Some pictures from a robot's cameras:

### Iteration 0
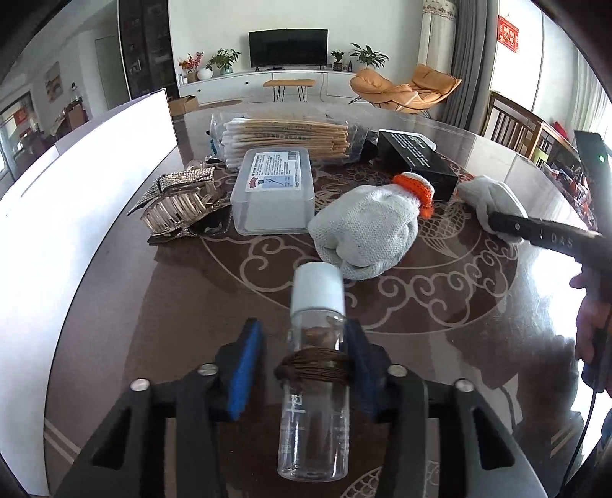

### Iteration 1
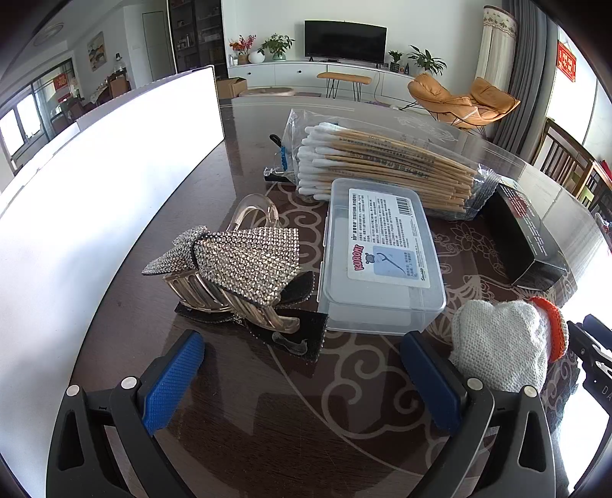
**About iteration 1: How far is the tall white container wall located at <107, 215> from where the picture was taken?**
It's about 0.121 m away.

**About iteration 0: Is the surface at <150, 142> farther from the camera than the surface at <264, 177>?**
yes

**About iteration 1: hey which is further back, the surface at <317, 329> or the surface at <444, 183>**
The surface at <444, 183>, by depth.

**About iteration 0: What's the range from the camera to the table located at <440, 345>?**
Roughly 0.125 m from the viewpoint.

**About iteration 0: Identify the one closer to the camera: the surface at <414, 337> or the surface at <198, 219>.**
It looks like the surface at <414, 337> is nearer.

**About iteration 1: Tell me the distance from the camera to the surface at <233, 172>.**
0.208 m.

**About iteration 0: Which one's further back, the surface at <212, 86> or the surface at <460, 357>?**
Looks like the surface at <212, 86>.

